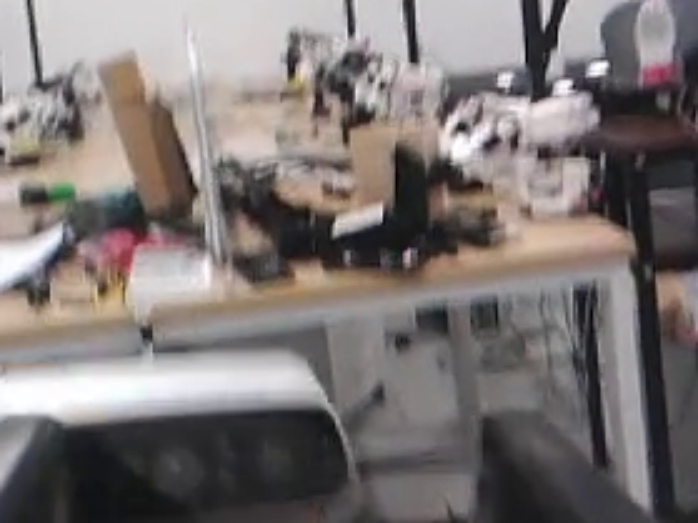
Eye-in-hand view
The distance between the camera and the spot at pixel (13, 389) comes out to 0.23 meters.
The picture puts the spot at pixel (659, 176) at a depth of 2.10 meters.
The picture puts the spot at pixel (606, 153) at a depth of 2.05 meters.
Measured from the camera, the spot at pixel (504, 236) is 1.95 meters away.
